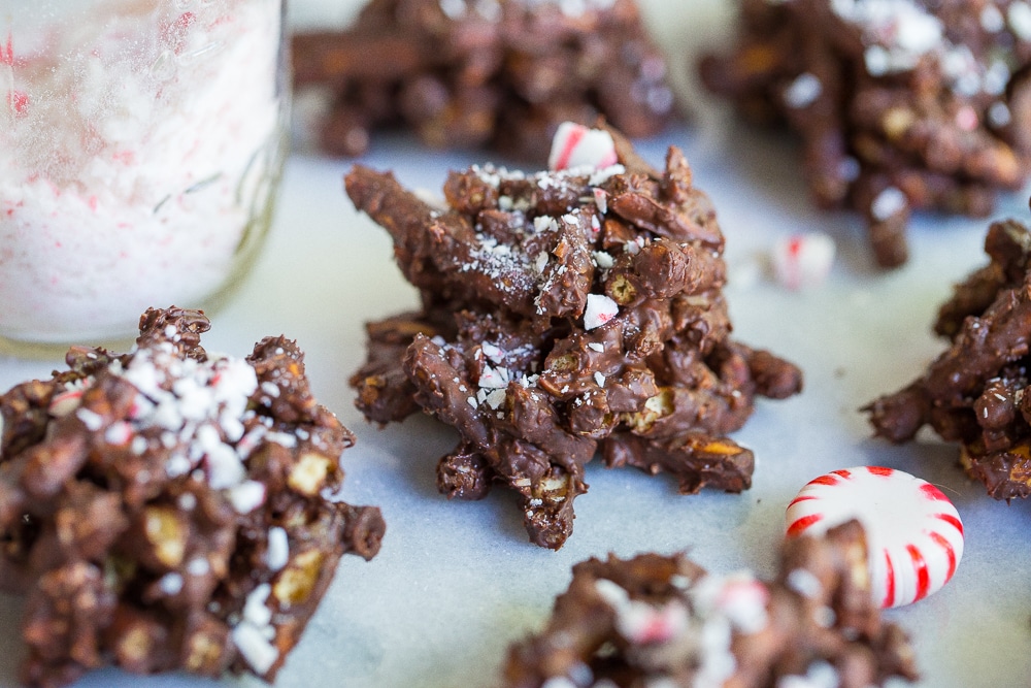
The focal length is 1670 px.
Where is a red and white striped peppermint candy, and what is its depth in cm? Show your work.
Pixel: (889, 526)
Edge pixels: (808, 483), (955, 567)
Apparent size = √((955 - 808)² + (567 - 483)²) = 169 px
Real size ≈ 2.4 cm
Distance = focal length × real size / apparent size = 1670 × 2.4 / 169 = 23.7 cm
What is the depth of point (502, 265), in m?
0.240
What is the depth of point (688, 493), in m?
0.248
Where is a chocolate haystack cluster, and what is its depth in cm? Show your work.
Pixel: (565, 331)
Edge pixels: (348, 192), (794, 393)
Apparent size = √((794 - 348)² + (393 - 192)²) = 489 px
Real size ≈ 7.0 cm
Distance = focal length × real size / apparent size = 1670 × 7.0 / 489 = 23.9 cm
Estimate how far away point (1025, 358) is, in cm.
24.5
